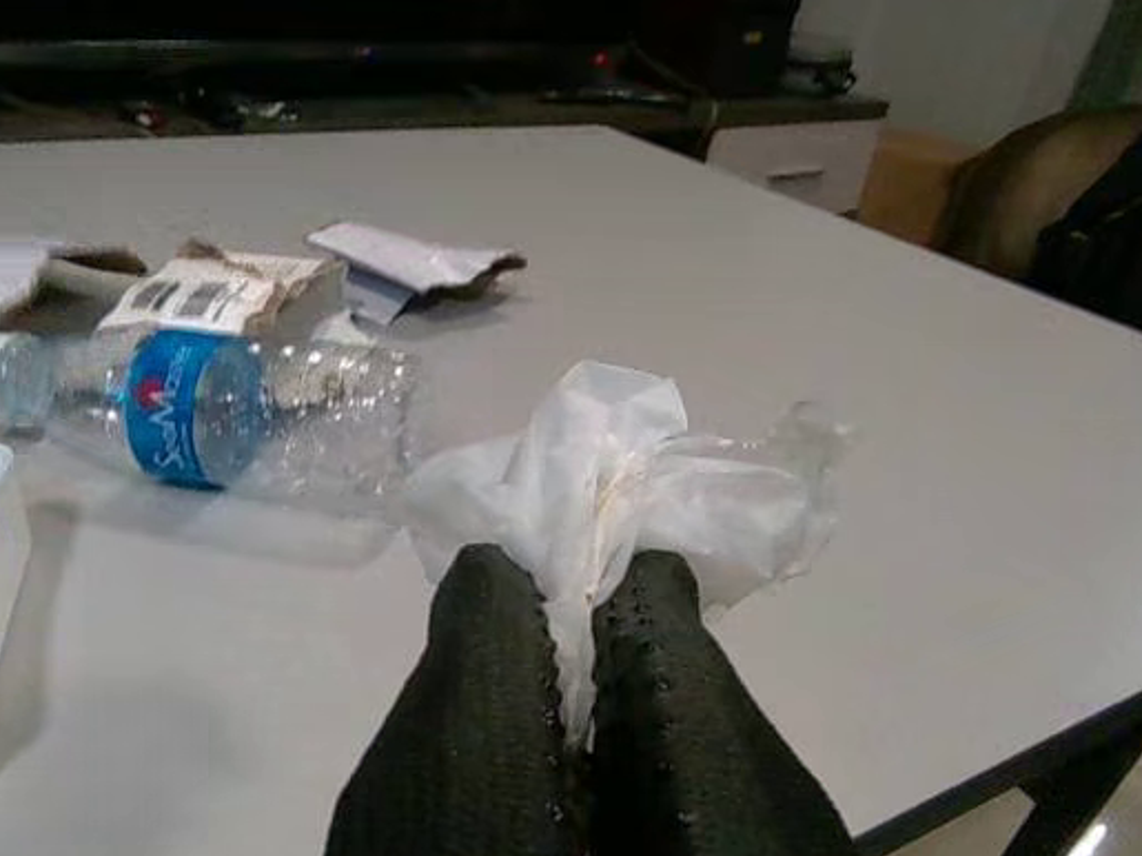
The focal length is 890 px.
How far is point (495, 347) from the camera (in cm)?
41.9
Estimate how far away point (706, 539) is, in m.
0.097
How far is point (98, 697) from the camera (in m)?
0.224
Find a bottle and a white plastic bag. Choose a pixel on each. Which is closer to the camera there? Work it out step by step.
Bottle: pixel (298, 424), depth ≈ 28.4 cm
White plastic bag: pixel (608, 480), depth ≈ 9.5 cm
Compare the depths: 9.5 < 28.4
Answer: white plastic bag
